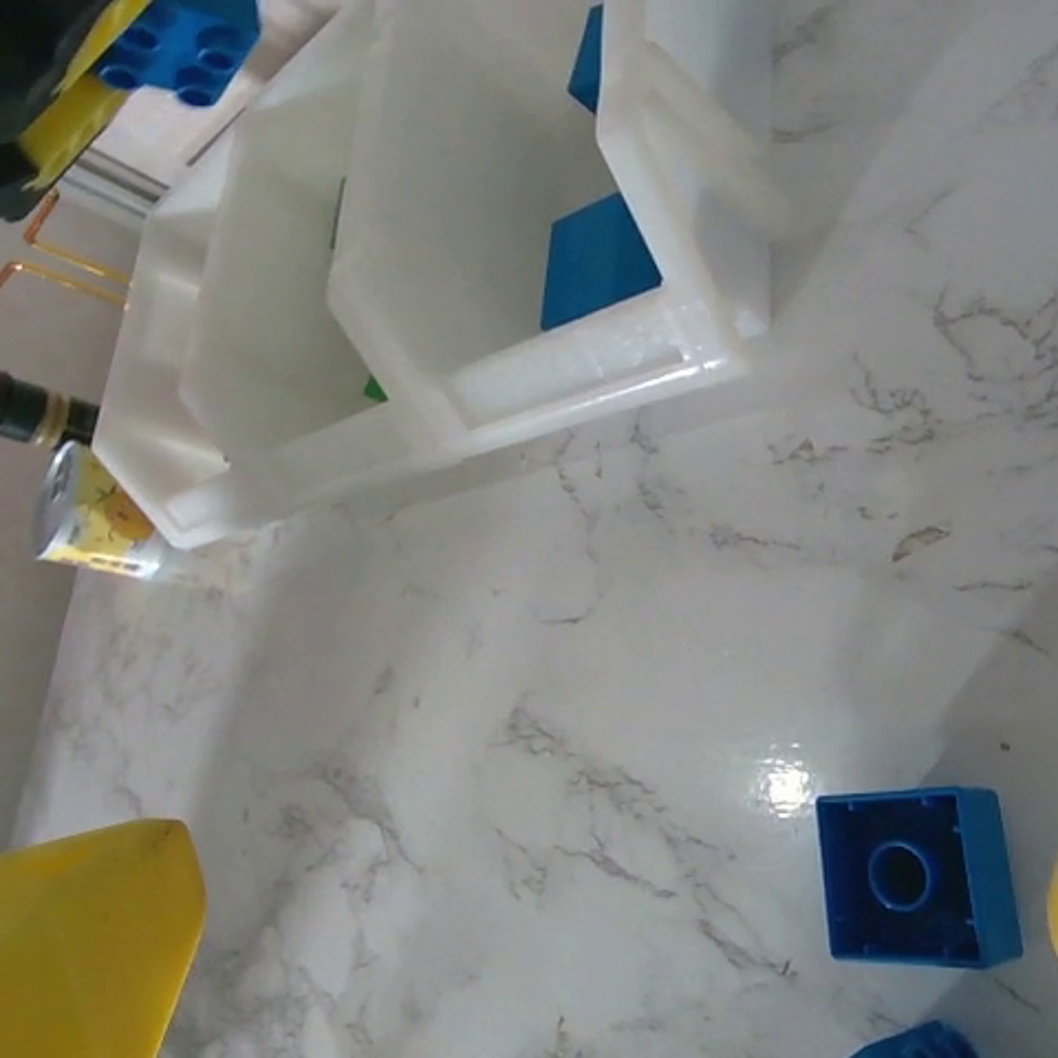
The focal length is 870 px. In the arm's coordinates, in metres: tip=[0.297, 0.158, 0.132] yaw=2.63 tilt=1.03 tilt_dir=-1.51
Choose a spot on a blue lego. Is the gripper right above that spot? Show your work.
Blue lego: pixel (918, 882)
Spot straight below the gripper: (987, 875)
Offset right in the picture ≈ -0.014 m
Offset up in the picture ≈ -0.001 m
Picture right, in the arm's axes = (cos(yaw), sin(yaw)) = (cos(2.63), sin(2.63)) = (-0.872, 0.490)
Picture up, in the arm's axes = (-sin(yaw), cos(yaw)) = (-0.490, -0.872)
Move = offset right × picture right + offset up × picture up = -0.014 × (-0.872, 0.490) + (-0.001) × (-0.490, -0.872) = (0.013, -0.006) m
Target = tip + move = (0.297, 0.158) + (0.013, -0.006) = (0.310, 0.152) m
Distance to move = √(0.013² + (-0.006)²) = 0.014 m
Lined up (within 0.02 m)? 0.014 < 0.02, so yes
